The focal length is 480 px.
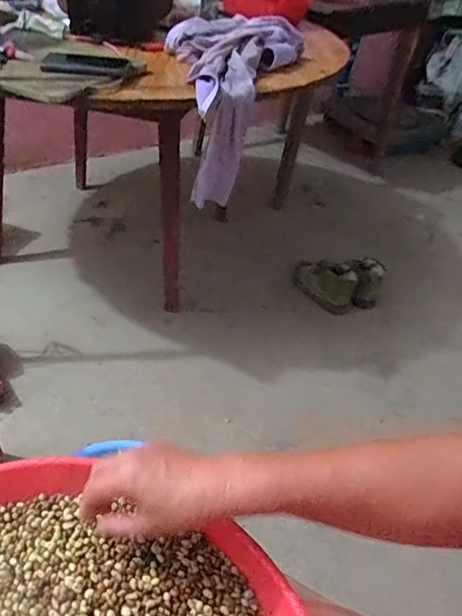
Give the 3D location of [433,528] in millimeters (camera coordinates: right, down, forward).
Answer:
(154, 175, 382)

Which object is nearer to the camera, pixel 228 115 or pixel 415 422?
pixel 228 115

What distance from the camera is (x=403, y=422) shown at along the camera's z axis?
1262 millimetres

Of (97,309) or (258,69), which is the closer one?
(258,69)

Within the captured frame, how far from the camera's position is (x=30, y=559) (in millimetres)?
427

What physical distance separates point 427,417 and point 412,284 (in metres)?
0.641

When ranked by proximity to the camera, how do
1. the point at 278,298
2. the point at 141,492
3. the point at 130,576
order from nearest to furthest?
the point at 141,492, the point at 130,576, the point at 278,298

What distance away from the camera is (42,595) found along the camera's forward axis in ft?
1.289

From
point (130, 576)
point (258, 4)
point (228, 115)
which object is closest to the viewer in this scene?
point (130, 576)

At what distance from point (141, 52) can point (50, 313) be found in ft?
2.110

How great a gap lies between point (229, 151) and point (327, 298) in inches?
27.12

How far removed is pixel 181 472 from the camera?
38.4 cm

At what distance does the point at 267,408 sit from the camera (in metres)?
1.248

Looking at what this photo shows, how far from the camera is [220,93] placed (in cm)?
94.4

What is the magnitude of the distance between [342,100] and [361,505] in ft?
8.347

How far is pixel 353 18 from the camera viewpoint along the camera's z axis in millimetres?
1877

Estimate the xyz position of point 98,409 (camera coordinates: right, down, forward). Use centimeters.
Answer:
(-34.5, 27.0, 118.2)

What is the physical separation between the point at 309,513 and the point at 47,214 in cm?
184.3

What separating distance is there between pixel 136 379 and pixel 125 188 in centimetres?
110.3

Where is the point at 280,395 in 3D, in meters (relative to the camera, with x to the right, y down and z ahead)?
(0.121, 0.240, 1.275)

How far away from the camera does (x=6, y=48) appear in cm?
96.3

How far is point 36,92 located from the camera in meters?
0.841

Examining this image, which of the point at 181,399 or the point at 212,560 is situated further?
the point at 181,399
